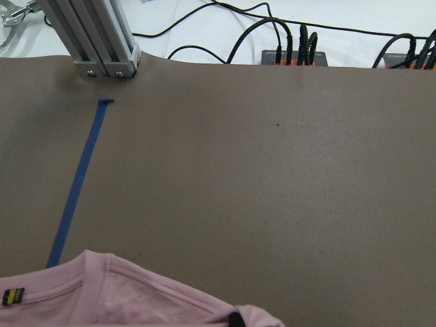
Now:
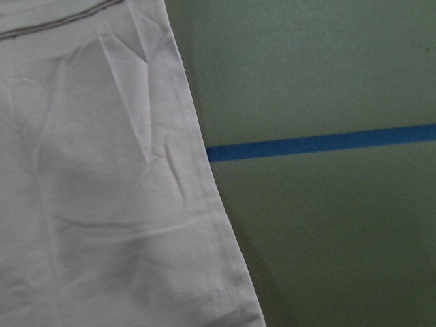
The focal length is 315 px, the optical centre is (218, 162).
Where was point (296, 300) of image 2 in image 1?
out of view
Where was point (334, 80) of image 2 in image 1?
out of view
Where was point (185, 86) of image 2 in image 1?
out of view
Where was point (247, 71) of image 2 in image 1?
out of view
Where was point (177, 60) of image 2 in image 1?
out of view
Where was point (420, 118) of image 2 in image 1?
out of view
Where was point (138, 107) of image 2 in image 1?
out of view
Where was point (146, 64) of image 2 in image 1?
out of view
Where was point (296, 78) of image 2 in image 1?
out of view
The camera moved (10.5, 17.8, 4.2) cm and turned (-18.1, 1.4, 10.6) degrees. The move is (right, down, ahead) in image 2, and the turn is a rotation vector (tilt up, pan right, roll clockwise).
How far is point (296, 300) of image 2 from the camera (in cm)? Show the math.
In image 1: out of view, so can't triangulate
Depth by eye ≈ 17.9 cm
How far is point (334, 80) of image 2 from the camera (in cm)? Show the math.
In image 1: out of view, so can't triangulate
Depth by eye ≈ 19.5 cm
